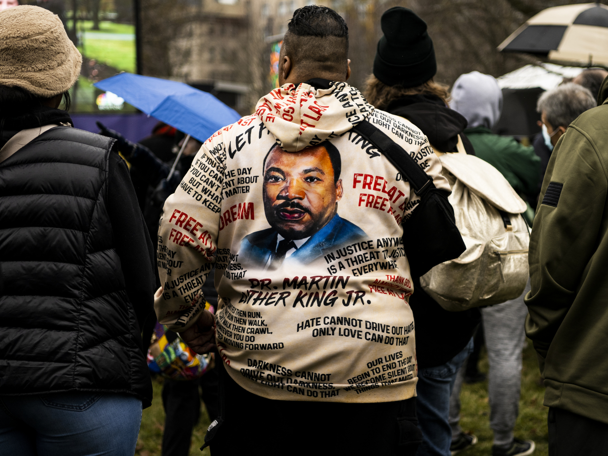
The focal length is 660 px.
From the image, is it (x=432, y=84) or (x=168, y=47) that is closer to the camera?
(x=432, y=84)

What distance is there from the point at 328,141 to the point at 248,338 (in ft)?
2.18

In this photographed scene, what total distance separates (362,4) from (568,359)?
97.9ft

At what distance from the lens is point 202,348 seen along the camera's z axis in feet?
7.86

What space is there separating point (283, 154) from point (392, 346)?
0.69 meters

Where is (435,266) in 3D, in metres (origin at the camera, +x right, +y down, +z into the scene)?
(0.54, 0.16, 2.70)

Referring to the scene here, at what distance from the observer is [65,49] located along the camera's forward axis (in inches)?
87.2

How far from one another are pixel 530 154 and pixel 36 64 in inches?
117

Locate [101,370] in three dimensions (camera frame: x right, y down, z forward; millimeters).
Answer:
(-614, 430, 2001)

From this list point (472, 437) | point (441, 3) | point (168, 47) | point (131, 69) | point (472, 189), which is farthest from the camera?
point (168, 47)

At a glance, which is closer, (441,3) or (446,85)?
(446,85)

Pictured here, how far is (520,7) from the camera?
14358 mm

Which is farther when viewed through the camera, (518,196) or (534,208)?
(534,208)

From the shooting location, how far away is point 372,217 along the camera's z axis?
206cm

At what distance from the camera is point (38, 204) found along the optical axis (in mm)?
2013

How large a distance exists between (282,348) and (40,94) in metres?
1.13

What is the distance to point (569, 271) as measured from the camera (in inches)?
83.2

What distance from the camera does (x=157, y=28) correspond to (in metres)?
21.4

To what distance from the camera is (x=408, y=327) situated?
210cm

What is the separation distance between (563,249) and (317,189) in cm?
82

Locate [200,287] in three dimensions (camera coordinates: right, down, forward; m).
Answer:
(-0.36, 0.21, 2.27)

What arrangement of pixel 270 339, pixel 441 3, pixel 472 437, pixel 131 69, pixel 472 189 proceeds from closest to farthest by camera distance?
pixel 270 339, pixel 472 189, pixel 472 437, pixel 131 69, pixel 441 3

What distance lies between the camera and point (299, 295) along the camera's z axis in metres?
1.98
